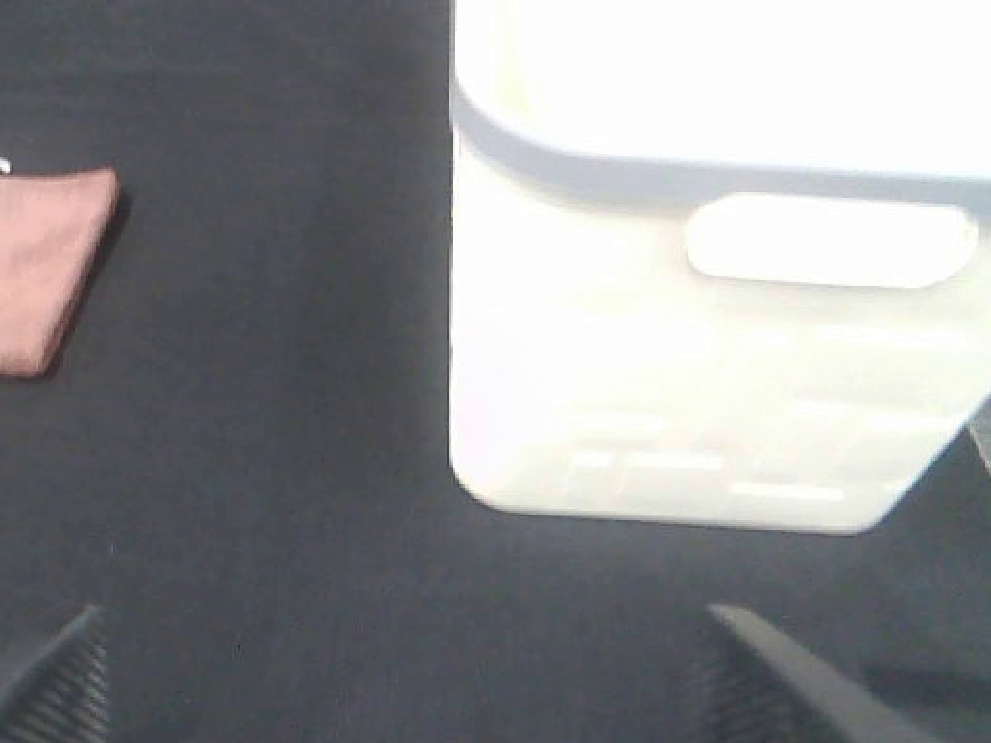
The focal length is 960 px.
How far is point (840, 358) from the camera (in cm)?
36.8
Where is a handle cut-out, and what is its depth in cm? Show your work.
Position in the image: (830, 240)
Edges: (684, 233), (974, 250)
Apparent span = √((974 - 684)² + (250 - 233)²) = 290 px
Physical span ≈ 9.7 cm
Distance from the camera = focal length · physical span / apparent span = 960 · 9.7 / 290 = 32.1 cm
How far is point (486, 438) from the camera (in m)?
0.430
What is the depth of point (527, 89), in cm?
65.6
